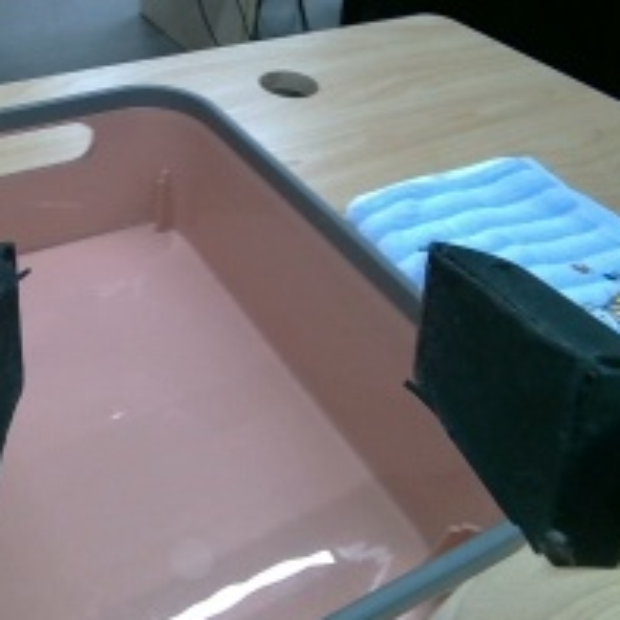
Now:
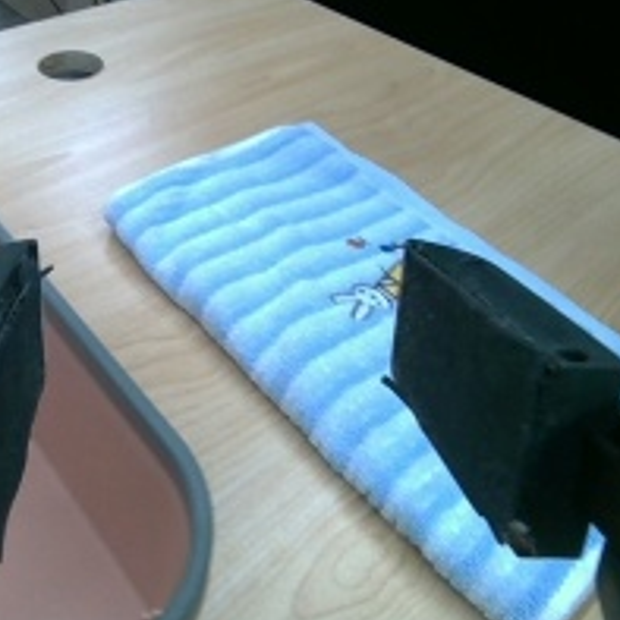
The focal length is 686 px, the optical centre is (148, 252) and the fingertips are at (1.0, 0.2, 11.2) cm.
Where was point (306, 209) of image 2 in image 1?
[531, 233]
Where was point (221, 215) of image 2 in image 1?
[452, 229]
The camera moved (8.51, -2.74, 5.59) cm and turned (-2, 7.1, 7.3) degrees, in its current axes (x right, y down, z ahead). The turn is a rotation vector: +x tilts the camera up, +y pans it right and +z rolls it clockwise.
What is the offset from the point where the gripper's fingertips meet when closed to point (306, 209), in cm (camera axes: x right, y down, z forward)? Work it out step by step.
In image 1: (531, 233)
Lens distortion: small
Corrected for the turn = (531, 233) rotated by (2, -7.1, -7.3) degrees = (421, 170)
Disparity in x = 421 − 306 = 115 px
Pixels from centre = 421 − 148 = 273 px
Depth = (focal length × move right − pixels from centre × move ahead) / disparity = (686 × 8.51 − 273 × 5.59) / 115 = (5837.86 − 1526.07) / 115 = 4311.79 / 115 = 37.5 cm
Right of the camera = (x − centre x) × depth / focal length = (306 − 148) × 37.5 / 686 = 8.6 cm
Down from the camera = (y − centre y) × depth / focal length = (209 − 252) × 37.5 / 686 = -2.4 cm
From the fingertips = (right, down, depth) − fingertips = (8.6, -2.4, 37.5) − (1.0, 0.2, 11.2) = (7.6, -2.6, 26.3) cm
If I closed now, would that point be between the fingertips? no
